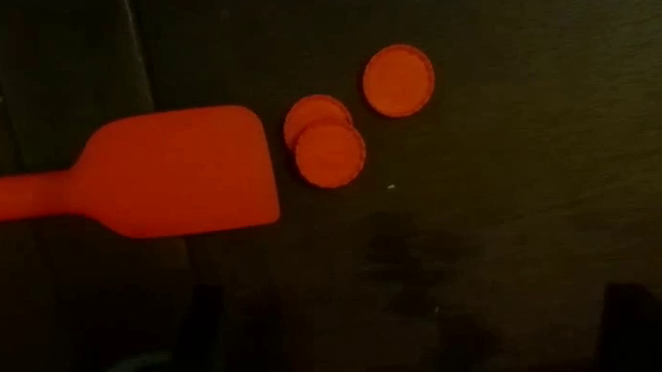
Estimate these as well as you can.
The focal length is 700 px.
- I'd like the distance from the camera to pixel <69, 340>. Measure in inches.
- 13 inches
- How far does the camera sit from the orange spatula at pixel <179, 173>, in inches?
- 12 inches
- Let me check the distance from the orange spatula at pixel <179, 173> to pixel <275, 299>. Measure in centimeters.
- 8 centimeters
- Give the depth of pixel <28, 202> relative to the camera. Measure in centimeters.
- 31 centimeters
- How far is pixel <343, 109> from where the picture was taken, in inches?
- 13 inches
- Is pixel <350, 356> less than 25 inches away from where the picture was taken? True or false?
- true
